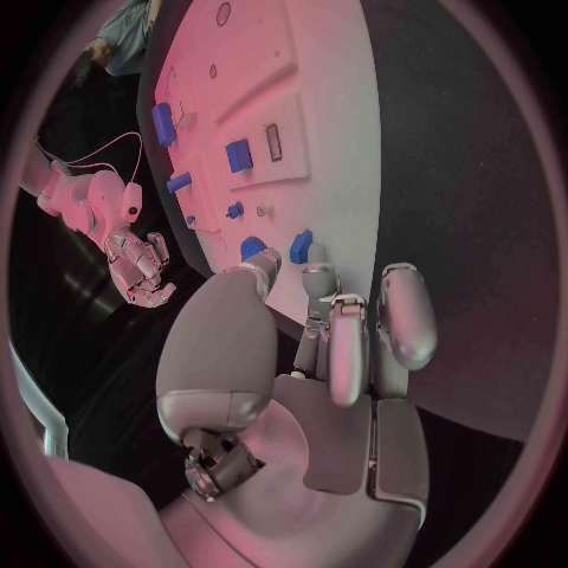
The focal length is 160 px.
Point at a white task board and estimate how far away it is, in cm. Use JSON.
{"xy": [337, 135], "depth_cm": 8.6}
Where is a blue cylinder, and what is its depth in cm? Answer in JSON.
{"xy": [182, 180], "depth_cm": 19.5}
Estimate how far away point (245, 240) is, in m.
0.20
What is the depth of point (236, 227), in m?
0.22
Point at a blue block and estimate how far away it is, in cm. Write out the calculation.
Position in the image: (237, 153)
Endpoints: (235, 142), (242, 170)
Apparent size = sqrt((242 - 235)^2 + (170 - 142)^2) = 29 px
Actual size: about 2.2 cm
Depth = focal length * actual size / apparent size = 160 * 2.2 / 29 = 12.1 cm
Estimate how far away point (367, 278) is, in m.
0.13
